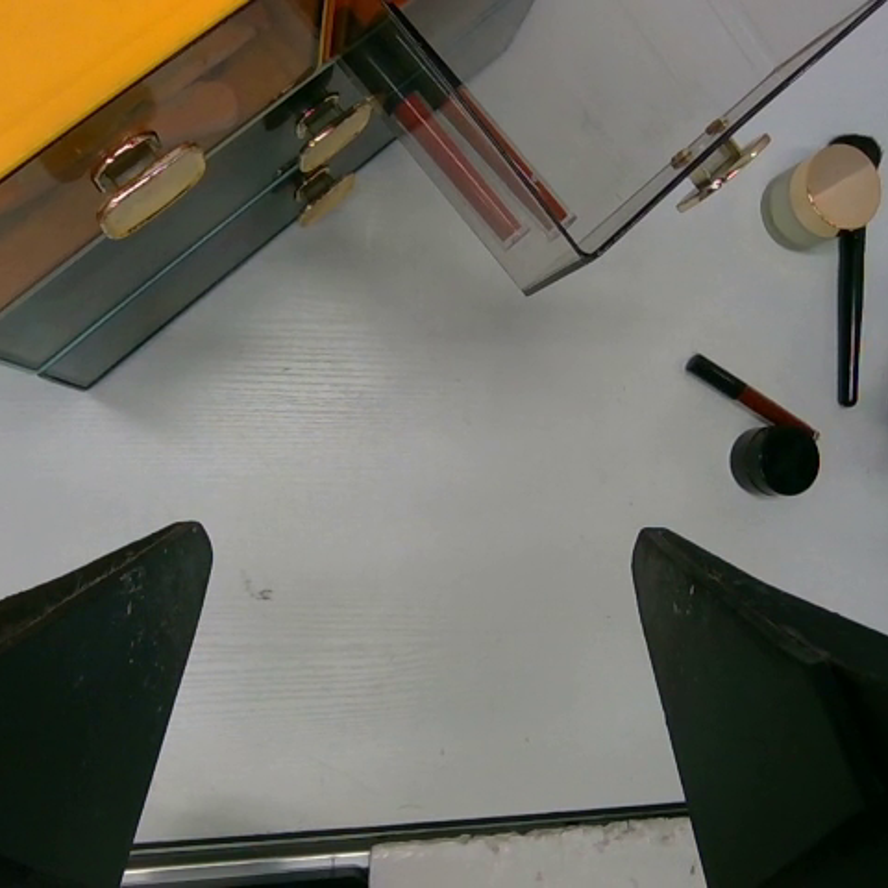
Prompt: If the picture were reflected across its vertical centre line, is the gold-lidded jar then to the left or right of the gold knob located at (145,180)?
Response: left

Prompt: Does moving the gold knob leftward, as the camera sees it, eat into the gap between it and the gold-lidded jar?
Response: no

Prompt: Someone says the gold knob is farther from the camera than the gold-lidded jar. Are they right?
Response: no

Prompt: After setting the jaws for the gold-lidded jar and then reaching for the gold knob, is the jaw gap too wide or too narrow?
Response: too wide

